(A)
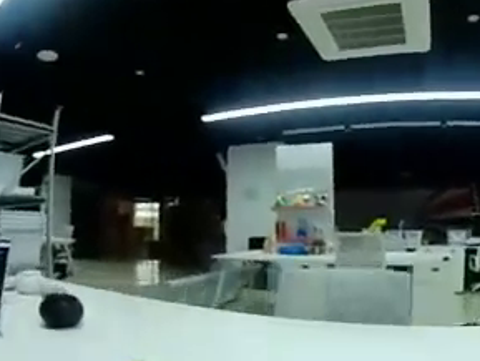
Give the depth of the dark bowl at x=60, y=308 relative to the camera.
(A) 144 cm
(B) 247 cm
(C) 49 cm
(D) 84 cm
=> D
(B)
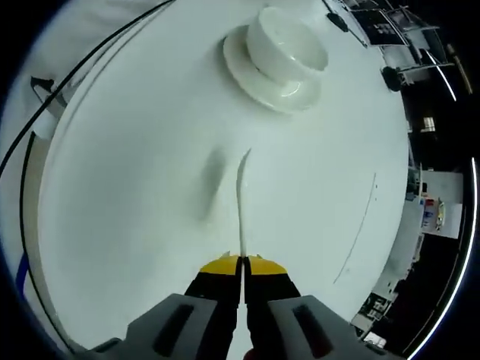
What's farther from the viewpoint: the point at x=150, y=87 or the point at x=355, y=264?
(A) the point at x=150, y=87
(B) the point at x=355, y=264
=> B
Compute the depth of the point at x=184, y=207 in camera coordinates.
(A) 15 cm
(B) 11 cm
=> A
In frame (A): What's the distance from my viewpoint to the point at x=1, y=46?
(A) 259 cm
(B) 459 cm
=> A
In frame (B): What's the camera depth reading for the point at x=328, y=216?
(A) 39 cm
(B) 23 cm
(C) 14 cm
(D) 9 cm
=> B
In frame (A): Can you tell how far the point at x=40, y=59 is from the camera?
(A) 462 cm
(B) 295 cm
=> B
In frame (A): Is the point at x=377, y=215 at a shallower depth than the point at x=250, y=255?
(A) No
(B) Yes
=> A
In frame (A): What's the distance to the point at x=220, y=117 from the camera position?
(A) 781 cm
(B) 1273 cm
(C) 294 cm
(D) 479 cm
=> D
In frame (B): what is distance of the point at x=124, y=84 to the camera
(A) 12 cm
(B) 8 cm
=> A
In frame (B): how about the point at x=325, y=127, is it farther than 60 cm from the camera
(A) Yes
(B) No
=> B
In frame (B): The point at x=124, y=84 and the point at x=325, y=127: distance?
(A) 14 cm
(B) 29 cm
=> B
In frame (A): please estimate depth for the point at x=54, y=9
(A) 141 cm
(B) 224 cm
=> B
